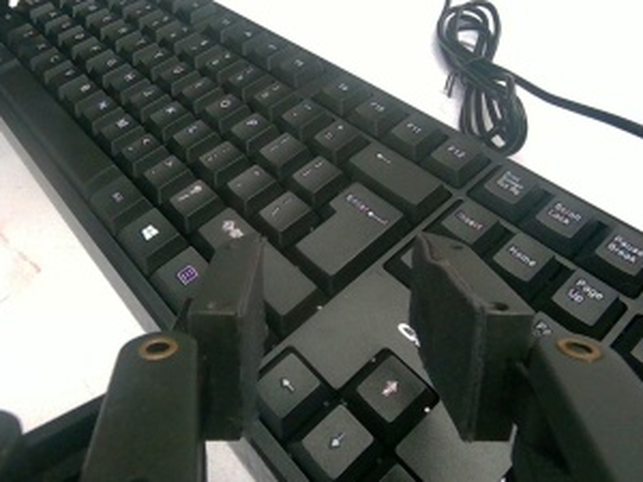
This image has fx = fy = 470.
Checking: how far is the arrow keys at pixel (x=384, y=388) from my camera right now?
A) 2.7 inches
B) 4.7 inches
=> B)
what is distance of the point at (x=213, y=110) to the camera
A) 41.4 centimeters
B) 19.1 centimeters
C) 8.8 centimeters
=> B)
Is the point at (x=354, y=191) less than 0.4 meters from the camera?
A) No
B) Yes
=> B)
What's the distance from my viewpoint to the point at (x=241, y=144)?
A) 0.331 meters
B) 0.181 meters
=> B)
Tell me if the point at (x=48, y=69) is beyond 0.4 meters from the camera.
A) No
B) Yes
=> A)
